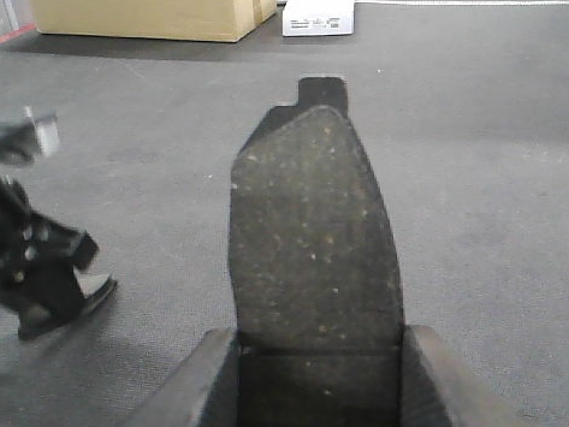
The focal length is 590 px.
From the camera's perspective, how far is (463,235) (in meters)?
0.575

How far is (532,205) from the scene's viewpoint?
0.613m

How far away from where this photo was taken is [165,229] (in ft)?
2.041

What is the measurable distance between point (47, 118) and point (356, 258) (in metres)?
0.367

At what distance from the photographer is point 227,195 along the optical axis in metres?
0.673

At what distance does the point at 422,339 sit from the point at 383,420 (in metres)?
0.032

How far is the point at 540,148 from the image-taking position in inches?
28.46

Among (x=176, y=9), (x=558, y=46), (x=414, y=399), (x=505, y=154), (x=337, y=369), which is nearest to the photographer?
(x=414, y=399)

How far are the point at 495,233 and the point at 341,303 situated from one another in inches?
18.97

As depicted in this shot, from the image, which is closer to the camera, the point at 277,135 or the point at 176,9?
the point at 277,135

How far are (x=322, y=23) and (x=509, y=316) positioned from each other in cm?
85.8

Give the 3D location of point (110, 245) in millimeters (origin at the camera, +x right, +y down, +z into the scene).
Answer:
(-173, 33, 604)

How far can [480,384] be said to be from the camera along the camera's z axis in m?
0.090

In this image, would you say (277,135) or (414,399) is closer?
(414,399)

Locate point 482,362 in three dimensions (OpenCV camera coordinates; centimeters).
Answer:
(14.8, 11.1, 43.5)

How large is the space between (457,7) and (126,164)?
0.912 m

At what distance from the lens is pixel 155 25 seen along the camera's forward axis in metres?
1.225

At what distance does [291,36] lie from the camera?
47.41 inches

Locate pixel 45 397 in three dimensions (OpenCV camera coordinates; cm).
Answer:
(-17.4, 13.4, 44.4)

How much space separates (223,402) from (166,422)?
2.1 centimetres

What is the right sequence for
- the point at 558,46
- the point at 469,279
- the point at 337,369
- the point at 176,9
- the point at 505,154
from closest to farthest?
the point at 337,369, the point at 469,279, the point at 505,154, the point at 558,46, the point at 176,9

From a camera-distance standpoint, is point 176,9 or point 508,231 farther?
point 176,9

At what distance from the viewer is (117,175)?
0.735 meters
